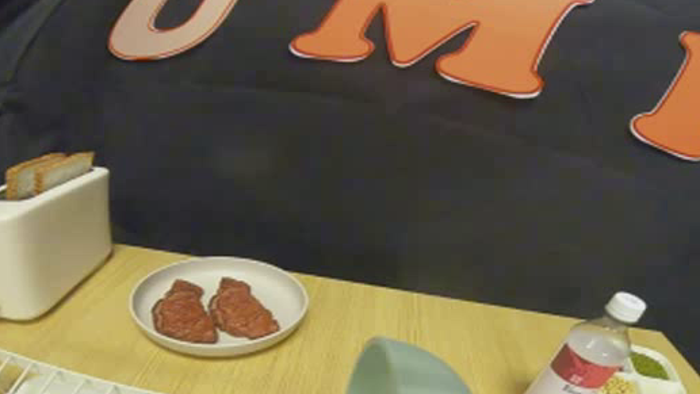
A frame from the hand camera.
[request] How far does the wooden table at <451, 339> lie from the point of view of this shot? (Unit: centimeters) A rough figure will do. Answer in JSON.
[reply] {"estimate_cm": 49}
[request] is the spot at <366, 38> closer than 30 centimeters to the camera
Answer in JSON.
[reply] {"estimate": false}
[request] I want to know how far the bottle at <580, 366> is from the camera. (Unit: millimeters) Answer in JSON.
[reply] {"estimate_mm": 302}
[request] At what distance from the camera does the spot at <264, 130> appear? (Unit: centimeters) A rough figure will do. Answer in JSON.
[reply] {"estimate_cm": 59}
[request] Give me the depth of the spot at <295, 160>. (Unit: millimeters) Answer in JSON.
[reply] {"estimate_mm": 602}
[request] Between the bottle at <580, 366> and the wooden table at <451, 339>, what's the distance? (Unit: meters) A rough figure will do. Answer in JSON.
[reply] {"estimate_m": 0.20}
